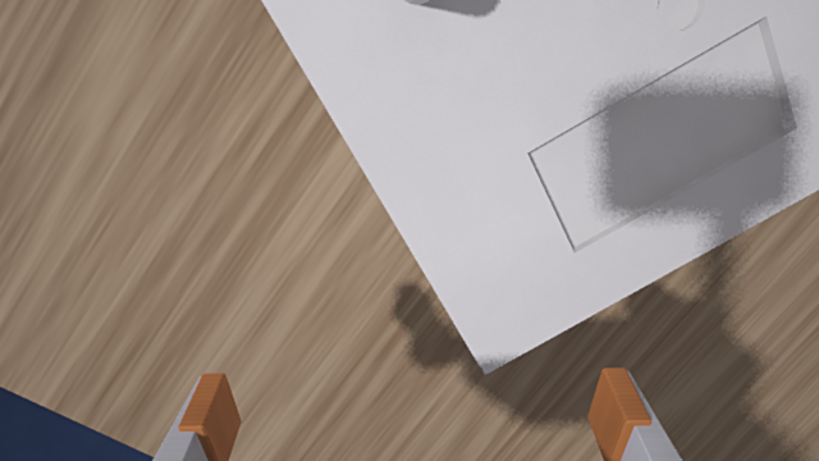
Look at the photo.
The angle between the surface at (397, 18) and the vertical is 90 deg.
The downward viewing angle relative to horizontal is 73 deg.
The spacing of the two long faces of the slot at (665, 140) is 4.2 centimetres.
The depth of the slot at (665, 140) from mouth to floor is 0.4 centimetres.
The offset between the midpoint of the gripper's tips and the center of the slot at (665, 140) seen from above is 11.3 centimetres.
